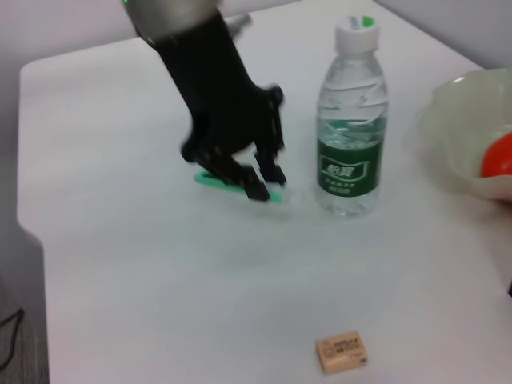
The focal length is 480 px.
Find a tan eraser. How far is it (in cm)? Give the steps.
Position in the image: (342, 354)
Endpoints: (318, 358), (364, 347)
Size in pixels = √((364 - 318)² + (358 - 347)²) = 47 px
True size ≈ 3.4 cm
Depth = focal length · true size / size in pixels = 480 · 3.4 / 47 = 34.7 cm
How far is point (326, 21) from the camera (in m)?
0.820
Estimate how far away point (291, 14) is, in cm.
85.2
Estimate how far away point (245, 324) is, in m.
0.382
